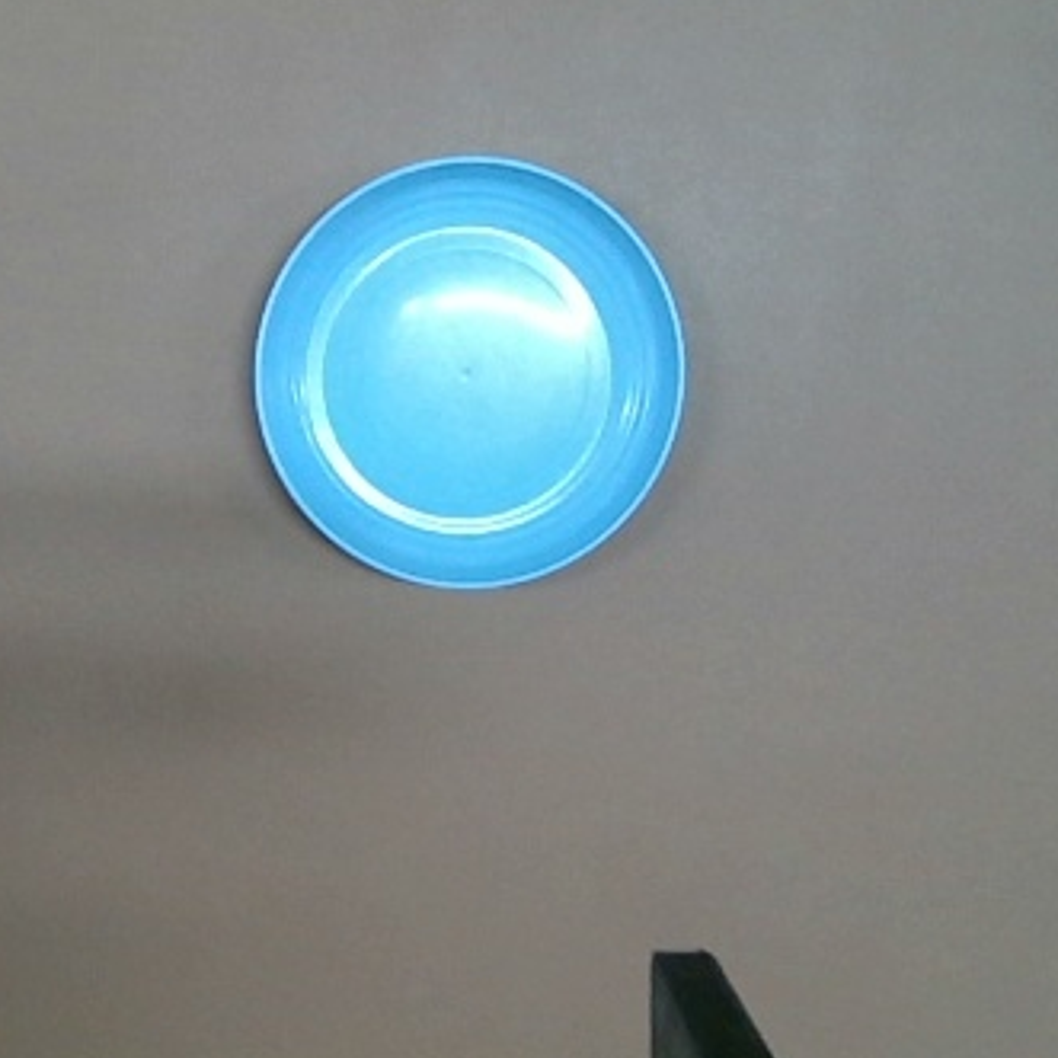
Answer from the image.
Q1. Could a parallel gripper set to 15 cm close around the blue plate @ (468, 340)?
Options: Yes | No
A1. No

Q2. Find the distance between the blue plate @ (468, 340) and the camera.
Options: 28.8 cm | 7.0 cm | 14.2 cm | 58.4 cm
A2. 58.4 cm

